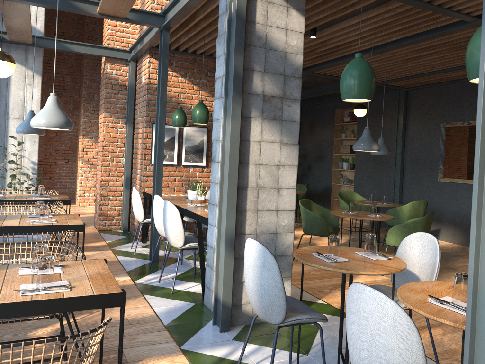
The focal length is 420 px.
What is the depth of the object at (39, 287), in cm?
191.8
